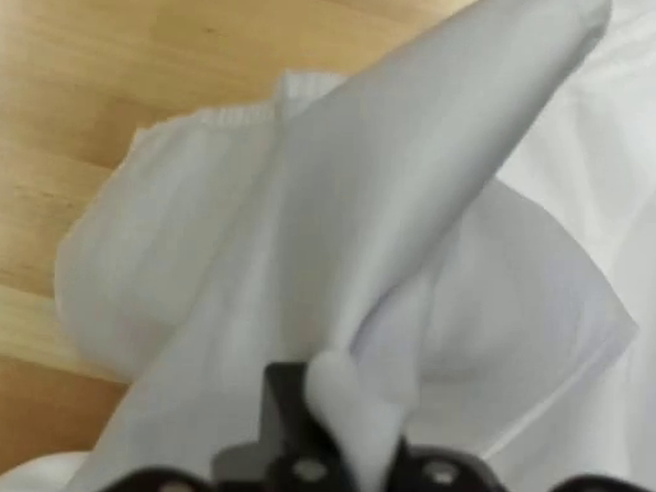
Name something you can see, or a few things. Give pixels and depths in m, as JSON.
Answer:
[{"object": "cloth", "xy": [426, 128], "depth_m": 0.183}]

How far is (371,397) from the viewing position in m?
0.155

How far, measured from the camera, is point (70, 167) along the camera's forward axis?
0.339 metres

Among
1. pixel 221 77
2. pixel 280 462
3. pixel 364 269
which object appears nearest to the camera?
pixel 280 462

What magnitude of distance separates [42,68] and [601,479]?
264 mm

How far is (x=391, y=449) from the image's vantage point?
0.138 m

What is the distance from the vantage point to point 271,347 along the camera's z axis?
0.581ft

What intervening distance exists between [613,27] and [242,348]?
24.3 centimetres

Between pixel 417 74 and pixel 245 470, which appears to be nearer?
pixel 245 470

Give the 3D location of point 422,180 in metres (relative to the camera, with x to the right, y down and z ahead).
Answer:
(0.017, -0.012, 0.180)

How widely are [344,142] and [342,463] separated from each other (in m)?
0.074

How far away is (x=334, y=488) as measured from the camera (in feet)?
0.400

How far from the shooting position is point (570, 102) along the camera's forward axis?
37.1cm

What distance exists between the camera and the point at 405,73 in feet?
0.620

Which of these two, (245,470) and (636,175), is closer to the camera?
(245,470)

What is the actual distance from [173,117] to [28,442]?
0.136 meters

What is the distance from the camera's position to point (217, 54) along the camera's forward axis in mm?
346

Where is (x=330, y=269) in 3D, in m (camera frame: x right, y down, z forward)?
(0.000, 0.004, 0.174)
